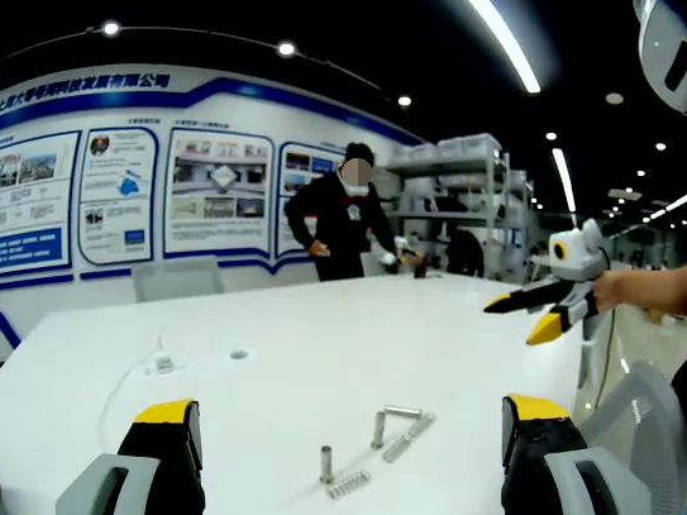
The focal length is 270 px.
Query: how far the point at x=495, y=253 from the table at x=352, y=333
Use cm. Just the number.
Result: 235.6
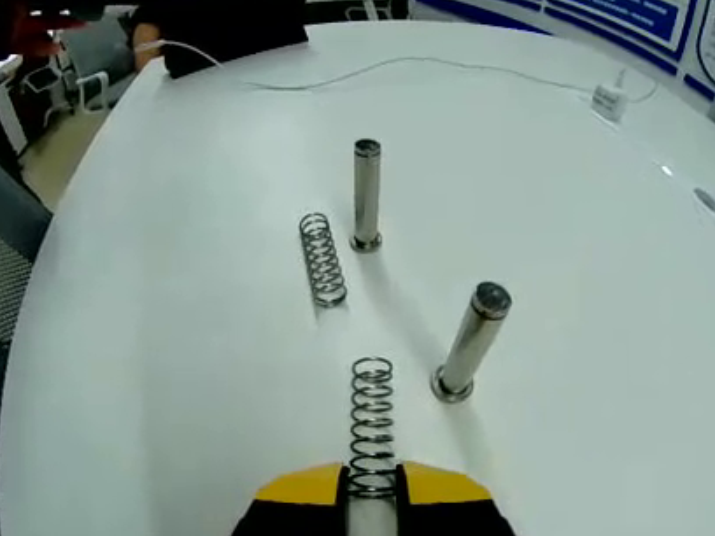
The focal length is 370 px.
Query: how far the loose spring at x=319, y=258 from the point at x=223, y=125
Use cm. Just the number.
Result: 20.0
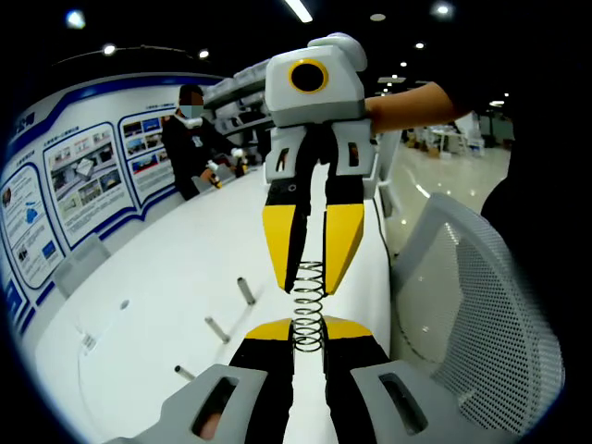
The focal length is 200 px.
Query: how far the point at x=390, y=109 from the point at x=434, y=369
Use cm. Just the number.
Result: 34.4
